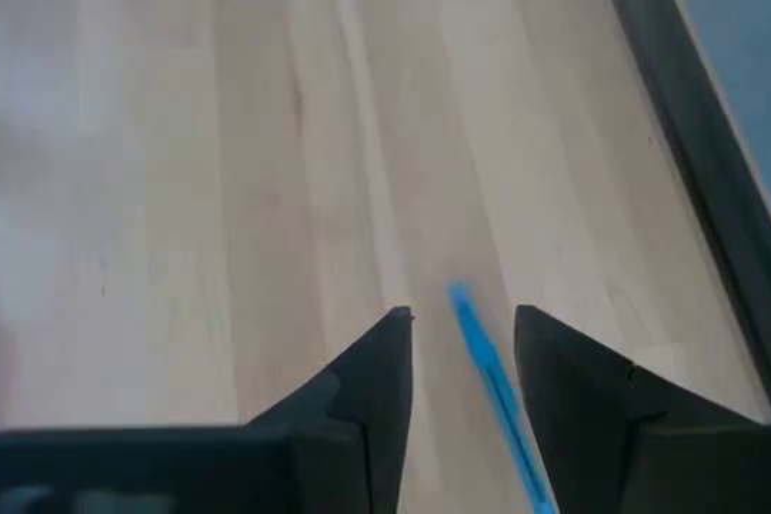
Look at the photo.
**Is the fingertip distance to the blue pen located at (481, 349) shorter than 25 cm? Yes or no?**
Yes

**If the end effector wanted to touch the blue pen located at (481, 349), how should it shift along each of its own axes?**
2.0 cm to the right; 6.5 cm down; 9.9 cm forward

